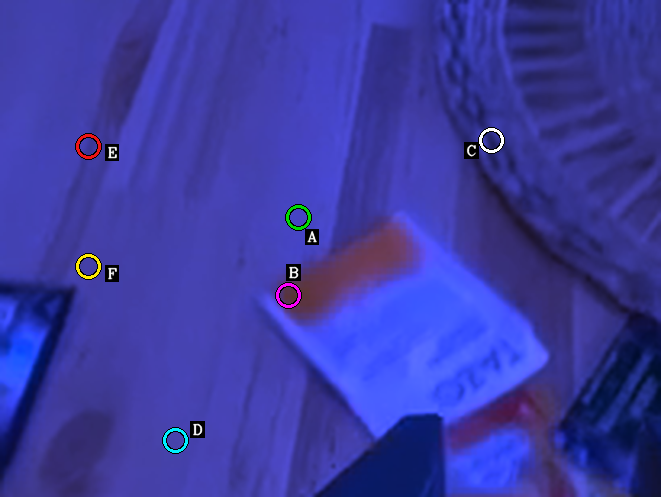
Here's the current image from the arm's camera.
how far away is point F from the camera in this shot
about 0.375 m
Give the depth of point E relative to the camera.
about 0.412 m
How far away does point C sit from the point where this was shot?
about 0.408 m
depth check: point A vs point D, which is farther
point A
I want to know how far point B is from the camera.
about 0.363 m
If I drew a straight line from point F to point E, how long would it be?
about 0.059 m
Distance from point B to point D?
about 0.064 m
